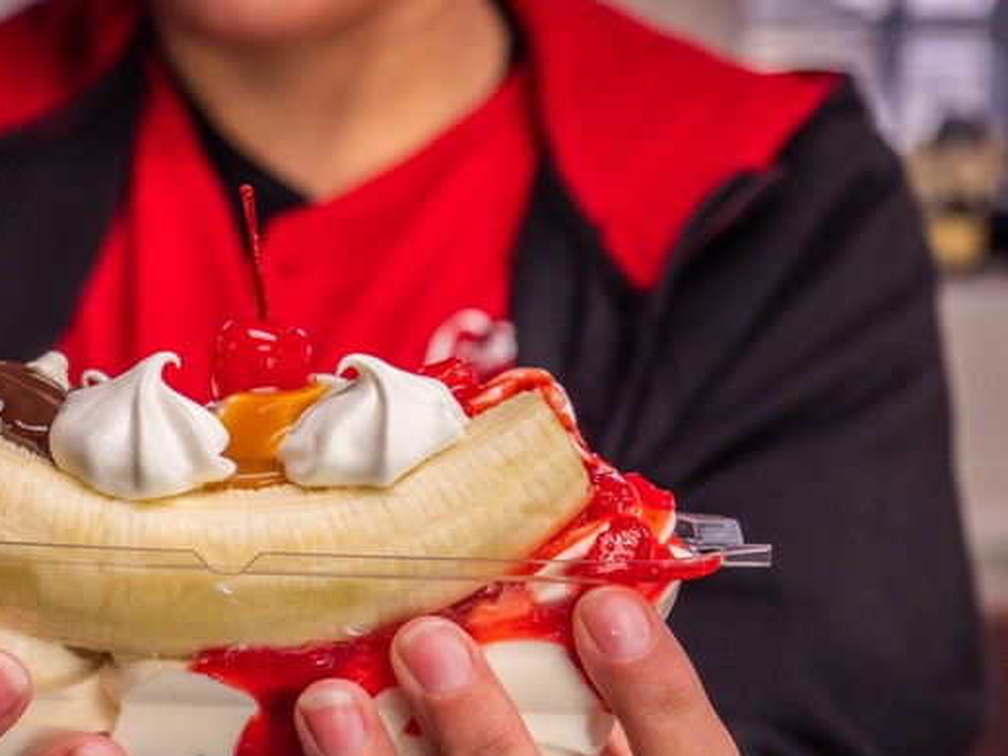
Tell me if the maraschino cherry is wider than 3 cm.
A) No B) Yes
A) No
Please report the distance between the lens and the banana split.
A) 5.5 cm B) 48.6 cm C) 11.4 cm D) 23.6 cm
B) 48.6 cm
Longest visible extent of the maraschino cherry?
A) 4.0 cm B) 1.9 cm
A) 4.0 cm
